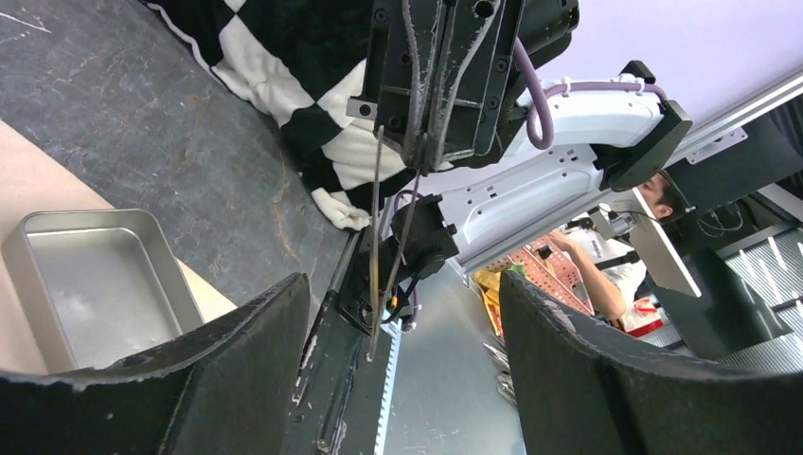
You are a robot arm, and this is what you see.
Identify whether the small steel tray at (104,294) is left or right of the gripper in the image.
left

Tell me how much farther the gripper must advance to line up with the small steel tray. [cm] A rough figure will do.
7 cm

